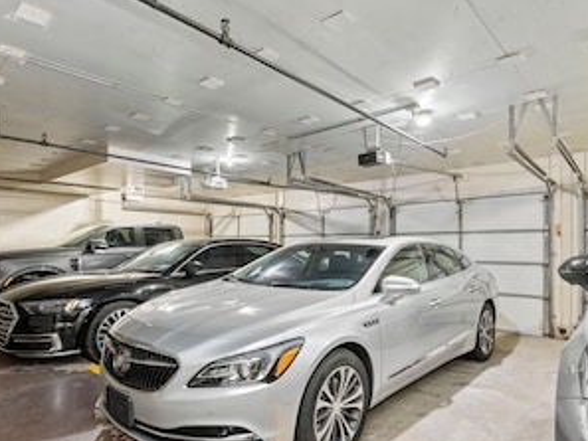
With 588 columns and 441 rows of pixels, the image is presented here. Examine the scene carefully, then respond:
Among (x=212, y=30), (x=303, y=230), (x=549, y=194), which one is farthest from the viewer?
(x=303, y=230)

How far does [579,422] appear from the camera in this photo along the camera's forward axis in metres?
1.09

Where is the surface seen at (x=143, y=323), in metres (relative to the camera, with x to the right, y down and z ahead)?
(-1.02, 0.71, 2.67)

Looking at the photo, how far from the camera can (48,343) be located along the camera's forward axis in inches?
161

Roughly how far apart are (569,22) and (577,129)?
3370 mm

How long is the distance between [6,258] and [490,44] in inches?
314

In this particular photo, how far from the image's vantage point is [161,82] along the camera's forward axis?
4.24 m

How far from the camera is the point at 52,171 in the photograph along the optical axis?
27.5 ft

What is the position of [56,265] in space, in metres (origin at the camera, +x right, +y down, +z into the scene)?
(-4.44, 0.92, 7.44)

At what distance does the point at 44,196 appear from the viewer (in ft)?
31.1

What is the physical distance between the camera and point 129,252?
26.5ft

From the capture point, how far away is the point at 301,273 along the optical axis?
3.45 m

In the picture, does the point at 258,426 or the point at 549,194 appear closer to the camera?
the point at 258,426

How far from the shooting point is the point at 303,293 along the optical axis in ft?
9.56

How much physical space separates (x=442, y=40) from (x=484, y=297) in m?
2.67

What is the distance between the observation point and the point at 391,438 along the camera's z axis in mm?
2746

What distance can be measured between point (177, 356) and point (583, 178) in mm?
7473

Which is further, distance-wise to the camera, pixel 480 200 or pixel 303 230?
pixel 303 230

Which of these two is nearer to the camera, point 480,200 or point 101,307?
point 101,307

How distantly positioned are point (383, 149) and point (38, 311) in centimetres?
492

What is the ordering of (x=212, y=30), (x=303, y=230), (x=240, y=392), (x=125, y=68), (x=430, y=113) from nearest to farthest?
1. (x=240, y=392)
2. (x=212, y=30)
3. (x=125, y=68)
4. (x=430, y=113)
5. (x=303, y=230)

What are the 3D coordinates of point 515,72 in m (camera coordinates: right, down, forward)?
(2.11, -1.37, 4.21)

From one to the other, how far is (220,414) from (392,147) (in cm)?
566
